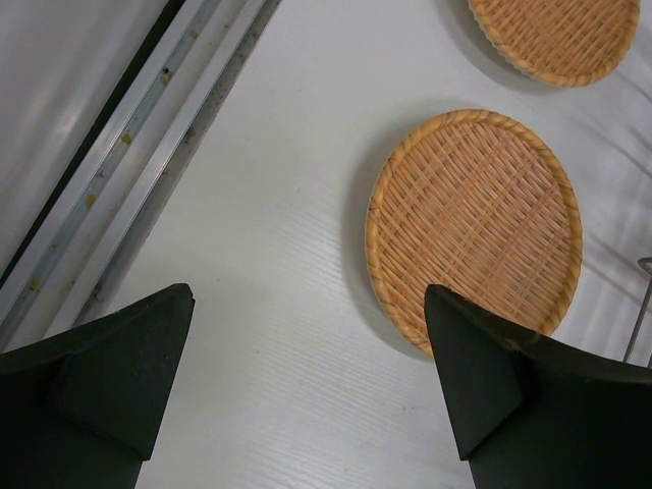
Measured from the camera, the metal rail at (153, 132) is 255mm away.
Point (264, 284) lies at roughly 241mm from the camera.
Of point (450, 252) and point (585, 104), the more distant from the viewpoint is point (585, 104).
The z-distance from the camera to point (217, 75) is 251mm.
